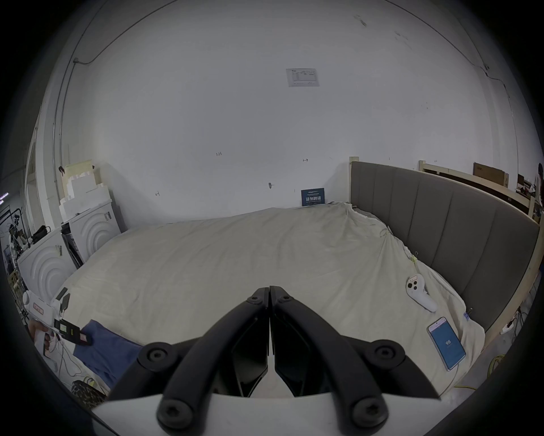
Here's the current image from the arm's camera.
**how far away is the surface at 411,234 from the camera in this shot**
about 46.1 centimetres

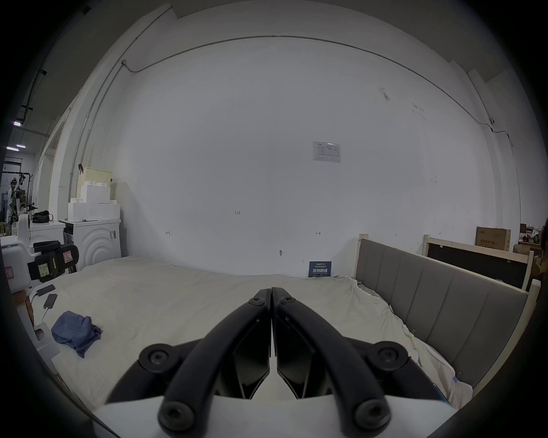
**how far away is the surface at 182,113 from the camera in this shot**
about 118.3 centimetres

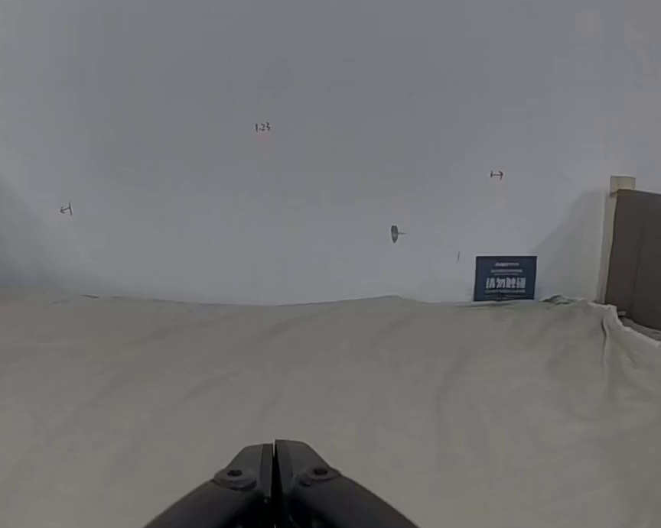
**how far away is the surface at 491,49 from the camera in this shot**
about 100.2 centimetres

